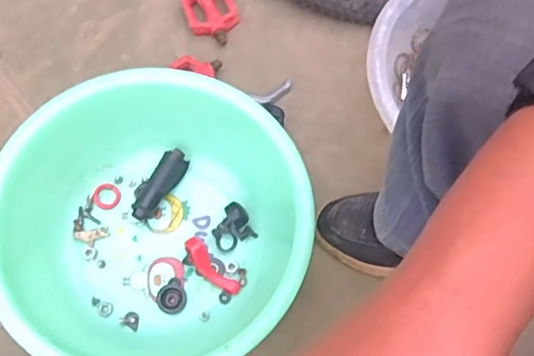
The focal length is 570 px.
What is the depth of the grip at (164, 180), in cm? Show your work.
Edges: (182, 152), (134, 217)
True size ≈ 10.7 cm
Size in the image = sqrt((182 - 134)^2 + (217 - 152)^2) = 81 px
Depth = focal length * true size / size in the image = 570 * 10.7 / 81 = 75.3 cm
